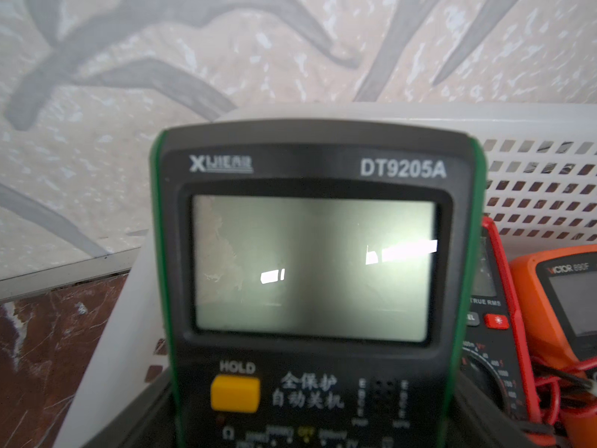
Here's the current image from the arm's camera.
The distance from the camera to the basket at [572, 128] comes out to 13.3 cm.
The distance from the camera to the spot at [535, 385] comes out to 13.3 cm.
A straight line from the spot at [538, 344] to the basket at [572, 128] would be 11.7 cm long.
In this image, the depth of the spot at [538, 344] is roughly 14.2 cm.
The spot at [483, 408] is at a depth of 6.3 cm.
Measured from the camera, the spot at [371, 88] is 18.0 cm away.
